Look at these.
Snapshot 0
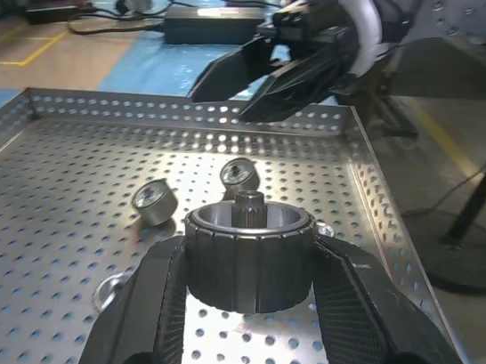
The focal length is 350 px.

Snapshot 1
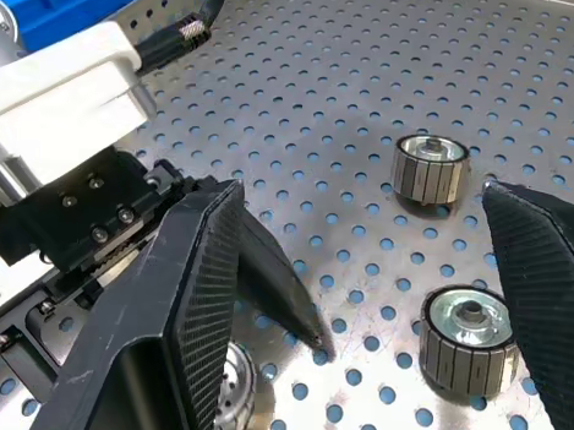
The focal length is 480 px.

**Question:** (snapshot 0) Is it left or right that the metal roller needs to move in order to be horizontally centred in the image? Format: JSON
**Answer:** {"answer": "right"}

